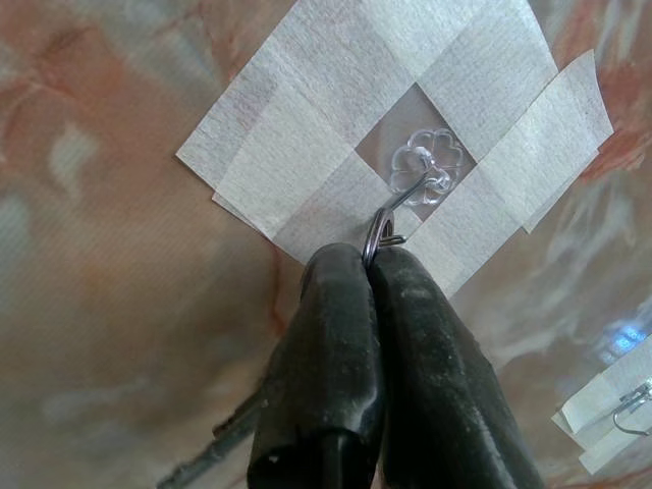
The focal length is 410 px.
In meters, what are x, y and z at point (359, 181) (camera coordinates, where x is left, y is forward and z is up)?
(-0.010, 0.114, 0.016)

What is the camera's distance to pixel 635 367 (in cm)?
21.5

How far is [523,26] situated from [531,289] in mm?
95

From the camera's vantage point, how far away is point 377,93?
0.105m

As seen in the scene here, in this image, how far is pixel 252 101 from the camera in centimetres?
9.7

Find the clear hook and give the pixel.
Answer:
(428, 168)

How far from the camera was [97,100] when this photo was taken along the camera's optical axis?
88 mm

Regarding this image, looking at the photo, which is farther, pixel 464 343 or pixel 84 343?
pixel 84 343

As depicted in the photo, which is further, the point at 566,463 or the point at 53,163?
the point at 566,463

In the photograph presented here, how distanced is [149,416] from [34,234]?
0.067 meters

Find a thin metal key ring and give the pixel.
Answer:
(383, 231)

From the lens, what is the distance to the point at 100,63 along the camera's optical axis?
0.085 meters

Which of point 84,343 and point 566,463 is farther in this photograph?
point 566,463

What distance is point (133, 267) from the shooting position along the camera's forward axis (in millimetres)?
106

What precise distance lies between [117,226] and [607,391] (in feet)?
0.813

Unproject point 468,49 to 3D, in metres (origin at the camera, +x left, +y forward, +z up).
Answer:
(-0.038, 0.107, 0.050)

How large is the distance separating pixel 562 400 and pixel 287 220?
18.3 centimetres

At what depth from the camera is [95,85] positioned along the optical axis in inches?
3.40

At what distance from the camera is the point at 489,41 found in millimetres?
107
